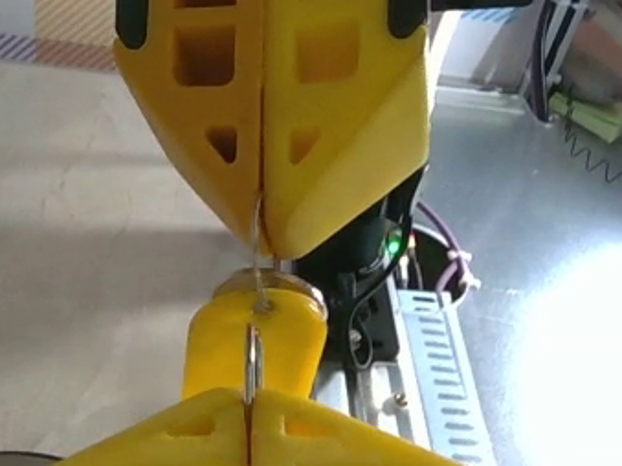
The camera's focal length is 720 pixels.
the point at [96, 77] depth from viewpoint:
27.9 in
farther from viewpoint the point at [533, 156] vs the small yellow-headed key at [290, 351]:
the point at [533, 156]
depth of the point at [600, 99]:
31.8 in
